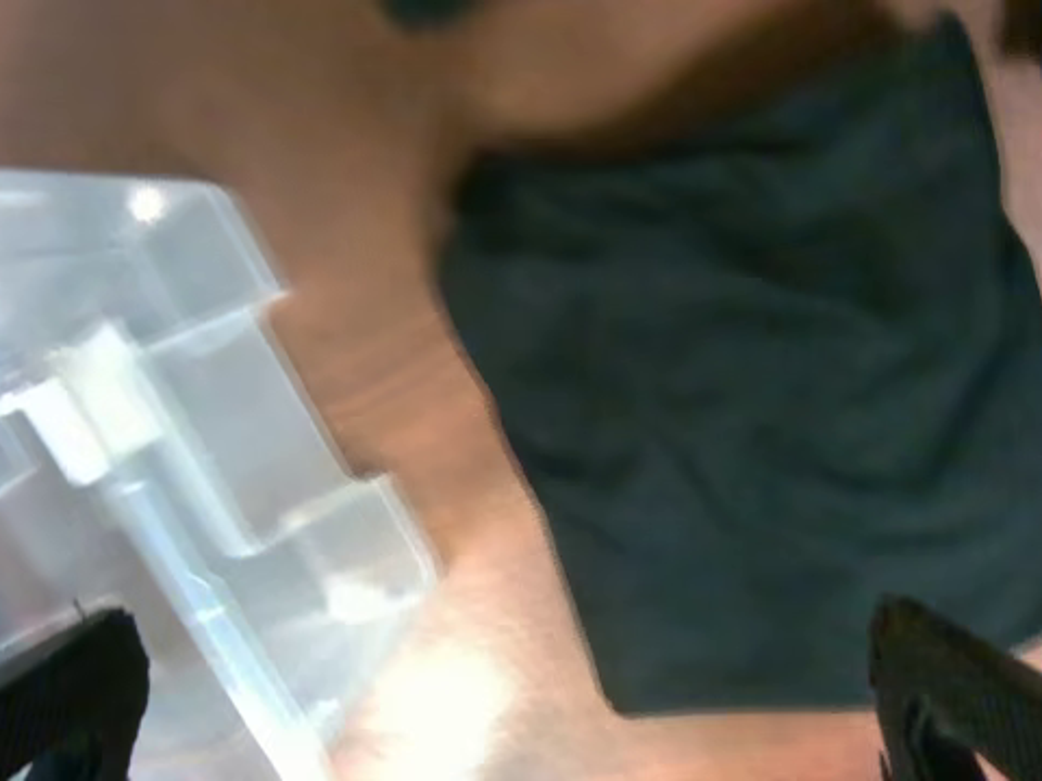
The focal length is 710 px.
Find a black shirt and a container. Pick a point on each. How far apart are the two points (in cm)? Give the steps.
Black shirt: at (769, 372), depth ≈ 25.8 cm
Container: at (116, 372), depth ≈ 26.2 cm
Offset across the image ≈ 24.2 cm
Depth offset = 26.2 − 25.8 = 0.4 cm
Straight-line distance = √(offset across the image² + depth offset²) = √(24.2² + 0.4²) = 24.2 cm
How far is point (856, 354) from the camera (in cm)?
24.3
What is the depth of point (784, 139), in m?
0.23
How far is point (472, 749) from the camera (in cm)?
39.2
